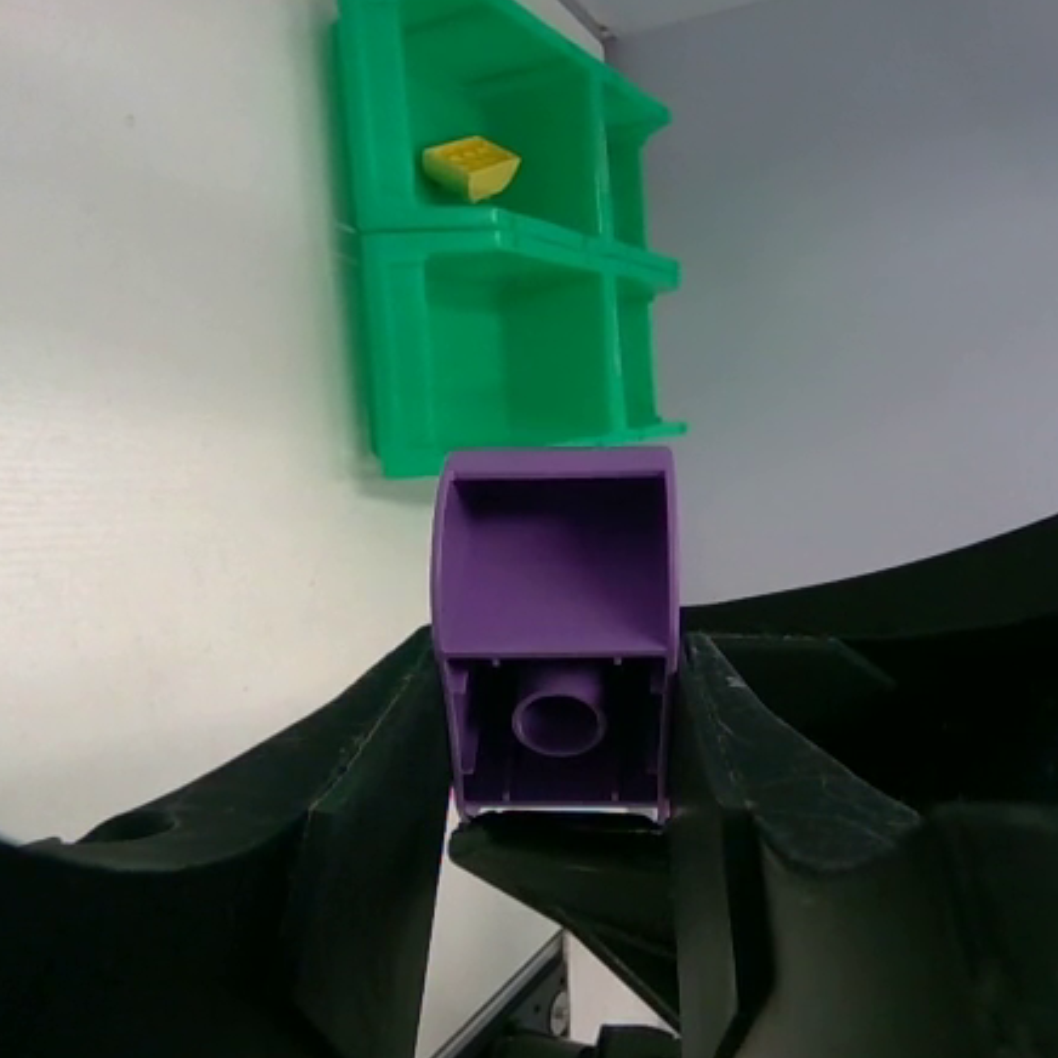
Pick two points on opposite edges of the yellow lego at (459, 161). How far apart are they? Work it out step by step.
Real size ≈ 4.8 cm
Opposite edges: (433, 148), (507, 185)
Size in pixels = √((507 - 433)² + (185 - 148)²) = 83 px
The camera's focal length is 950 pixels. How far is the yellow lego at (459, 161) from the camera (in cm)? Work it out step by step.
Depth = focal length × real size / size in pixels = 950 × 4.8 / 83 = 54.9 cm
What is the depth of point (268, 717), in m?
0.427
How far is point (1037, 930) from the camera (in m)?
0.032
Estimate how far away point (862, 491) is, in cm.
77.4
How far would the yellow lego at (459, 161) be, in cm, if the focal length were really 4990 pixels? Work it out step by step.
Depth = focal length × real size / size in pixels = 4990 × 4.8 / 83 = 288.6 cm
